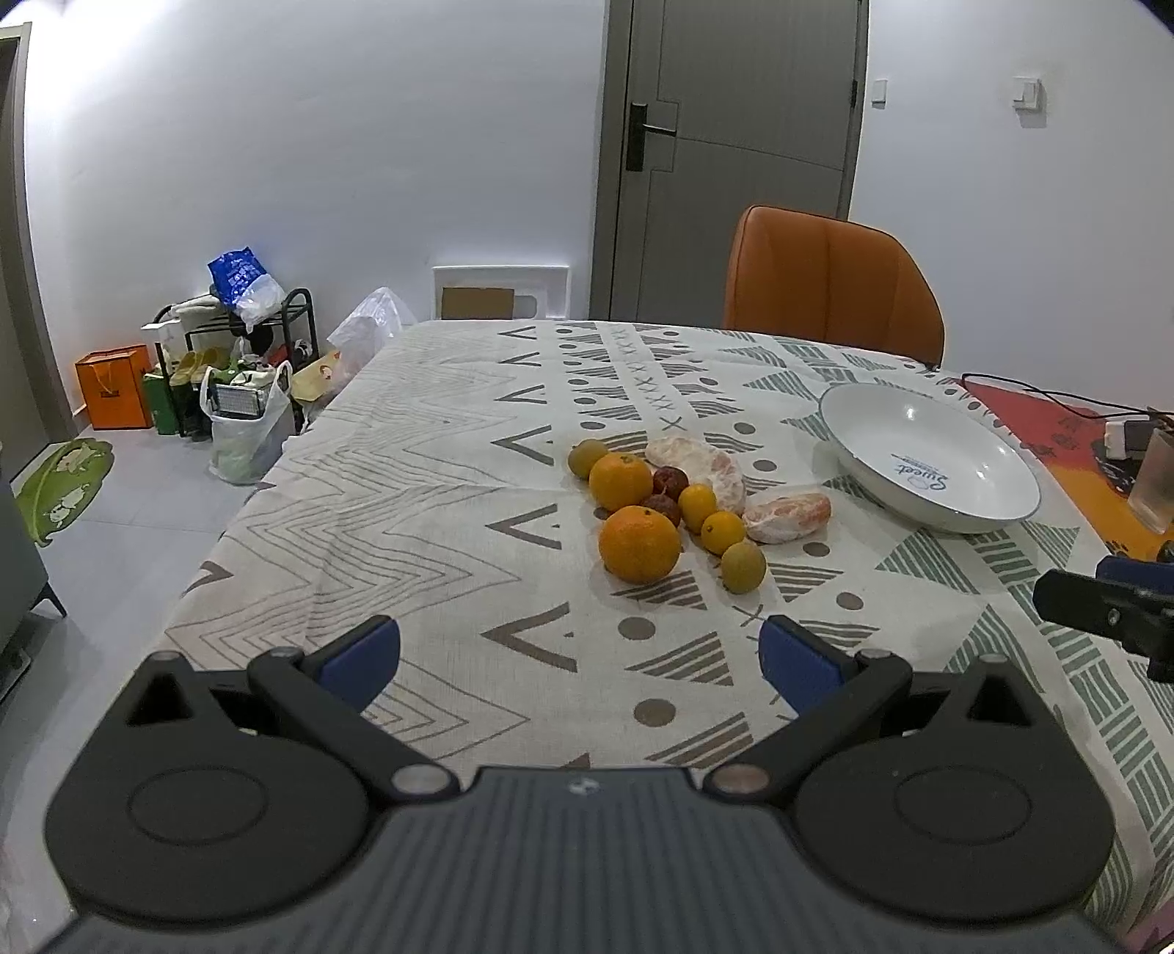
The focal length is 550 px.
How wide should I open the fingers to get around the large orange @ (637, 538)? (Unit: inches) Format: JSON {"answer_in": 1.7}
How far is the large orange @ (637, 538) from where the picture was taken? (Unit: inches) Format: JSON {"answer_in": 10.8}
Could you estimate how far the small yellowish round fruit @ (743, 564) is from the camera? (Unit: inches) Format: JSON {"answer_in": 11.0}
